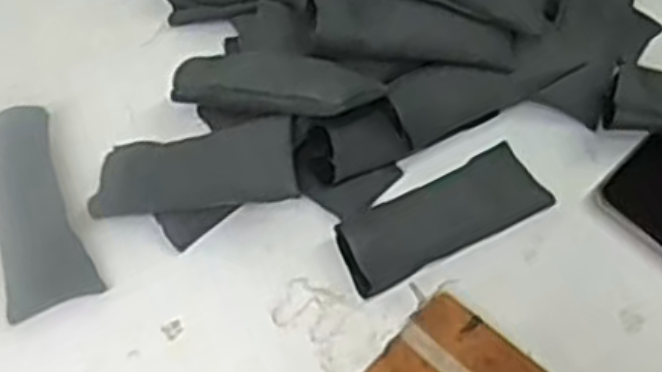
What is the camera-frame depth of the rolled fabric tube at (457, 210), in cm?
45.0
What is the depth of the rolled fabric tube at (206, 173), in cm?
45.5
